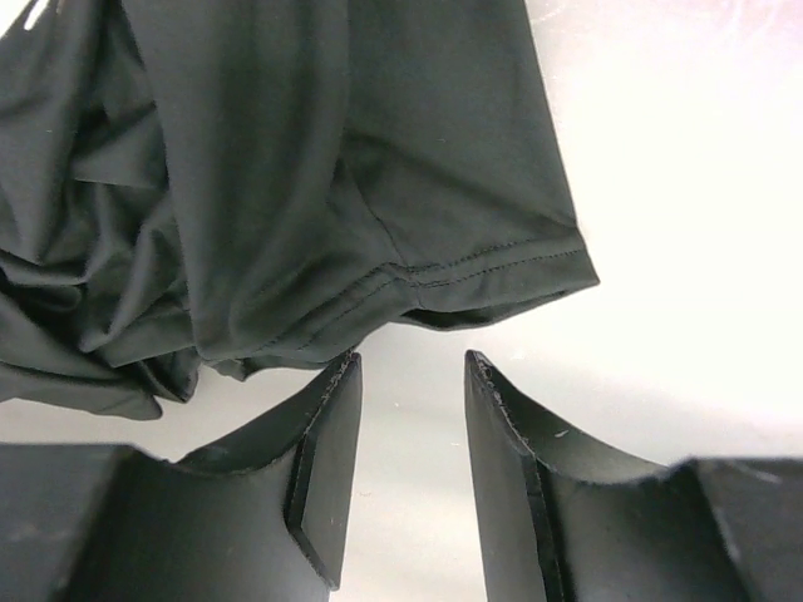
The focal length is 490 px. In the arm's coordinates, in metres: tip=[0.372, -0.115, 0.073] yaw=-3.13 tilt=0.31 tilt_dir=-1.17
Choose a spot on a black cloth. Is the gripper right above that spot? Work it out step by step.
Black cloth: pixel (246, 182)
Going straight down, the gripper lands at: (425, 291)
Gap right in the picture ~ -0.051 m
Gap up in the picture ~ 0.049 m
Picture right, in the arm's axes = (cos(yaw), sin(yaw)) = (cos(-3.13), sin(-3.13)) = (-1.000, -0.012)
Picture up, in the arm's axes = (-sin(yaw), cos(yaw)) = (0.012, -1.000)
Move = gap right * picture right + gap up * picture up = -0.051 * (-1.000, -0.012) + 0.049 * (0.012, -1.000) = (0.052, -0.048) m
Target = tip + move = (0.372, -0.115) + (0.052, -0.048) = (0.424, -0.163) m
Distance to move = sqrt(0.052**2 + (-0.048)**2) = 0.071 m
Lined up (within 0.02 m)? 0.071 >= 0.02, so no
